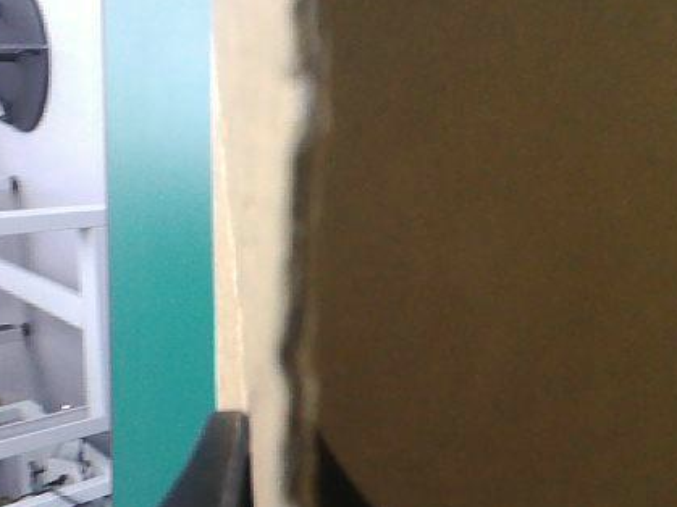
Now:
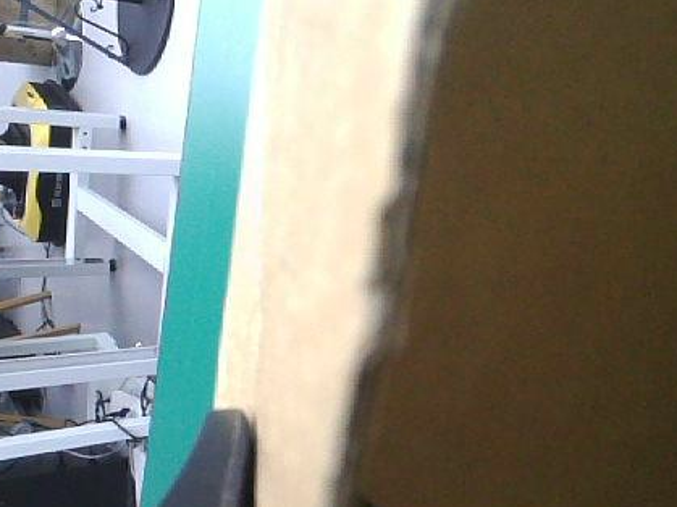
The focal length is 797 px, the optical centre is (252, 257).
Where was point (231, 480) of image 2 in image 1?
on the gripper
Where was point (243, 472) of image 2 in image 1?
on the gripper
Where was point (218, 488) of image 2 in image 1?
on the gripper
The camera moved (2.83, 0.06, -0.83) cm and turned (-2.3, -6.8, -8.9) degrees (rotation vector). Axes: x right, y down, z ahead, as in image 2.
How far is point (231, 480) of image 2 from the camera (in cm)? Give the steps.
Same point in image 1: it moves with the camera, so can't triangulate
Depth: about 9.3 cm
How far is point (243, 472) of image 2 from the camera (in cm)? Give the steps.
Same point in image 1: it moves with the camera, so can't triangulate
Depth: about 9.7 cm
